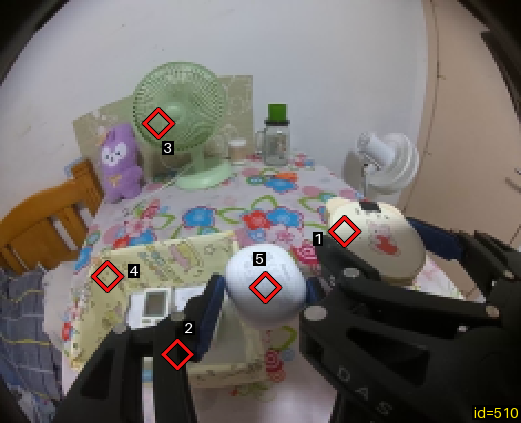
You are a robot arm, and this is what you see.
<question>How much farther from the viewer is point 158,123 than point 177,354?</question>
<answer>About 11.0 inches</answer>
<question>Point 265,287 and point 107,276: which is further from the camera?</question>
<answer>Point 107,276</answer>
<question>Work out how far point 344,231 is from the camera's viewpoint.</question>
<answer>About 4.5 inches</answer>
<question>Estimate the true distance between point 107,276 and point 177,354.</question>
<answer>About 9.2 inches</answer>
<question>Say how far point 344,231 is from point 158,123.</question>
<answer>About 15.9 inches</answer>
